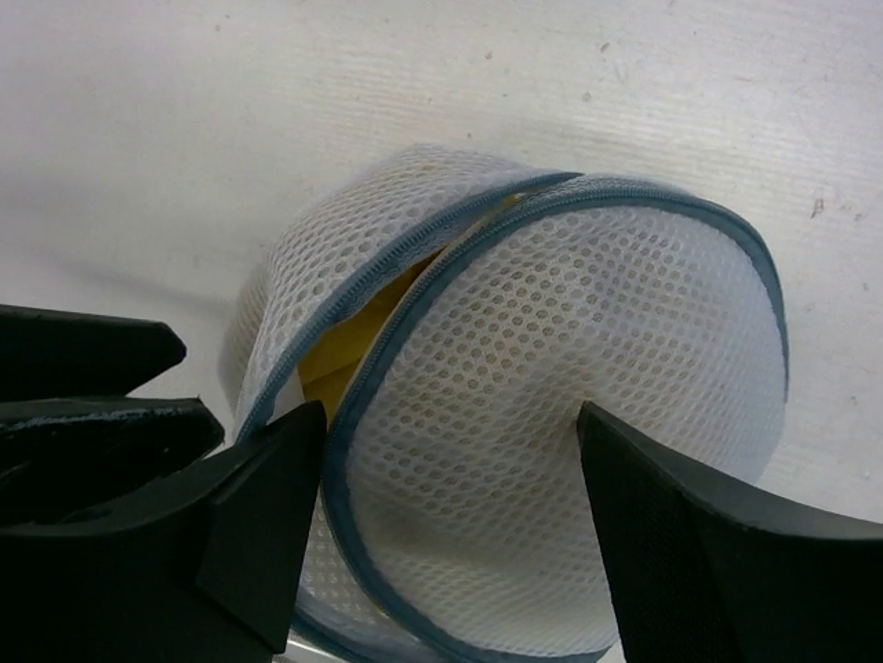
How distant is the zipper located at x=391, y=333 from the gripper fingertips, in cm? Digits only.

3.2

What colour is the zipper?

Greyish blue

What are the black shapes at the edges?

They are parts of the gripper.

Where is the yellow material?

It is inside the white mesh bag.

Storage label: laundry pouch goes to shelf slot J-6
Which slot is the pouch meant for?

The pouch is meant for shelf slot J-6.

